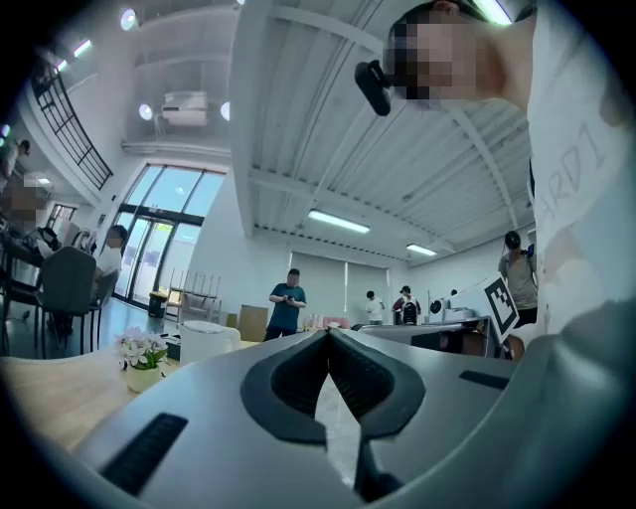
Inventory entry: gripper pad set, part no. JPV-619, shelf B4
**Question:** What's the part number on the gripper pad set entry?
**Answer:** Part no. JPV-619

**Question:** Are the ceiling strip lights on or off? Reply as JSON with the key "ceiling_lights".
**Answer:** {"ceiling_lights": "on"}

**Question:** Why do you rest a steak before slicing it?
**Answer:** Resting lets the juices settle back into the meat so less runs out when you cut it.

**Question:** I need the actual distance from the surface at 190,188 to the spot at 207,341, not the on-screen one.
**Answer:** approx. 5.50m

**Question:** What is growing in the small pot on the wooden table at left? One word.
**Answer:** Flowers

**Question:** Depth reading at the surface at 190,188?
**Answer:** approx. 3.58m

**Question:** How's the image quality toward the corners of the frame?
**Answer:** The corners go dark, with a round fisheye vignette around the view.

